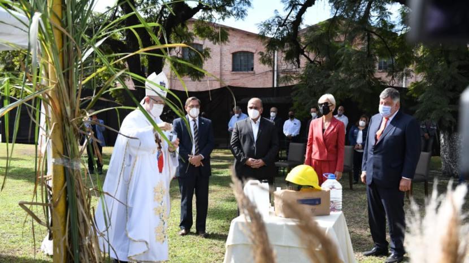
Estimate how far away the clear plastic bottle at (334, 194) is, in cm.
425.4
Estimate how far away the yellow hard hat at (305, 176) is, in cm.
383.6
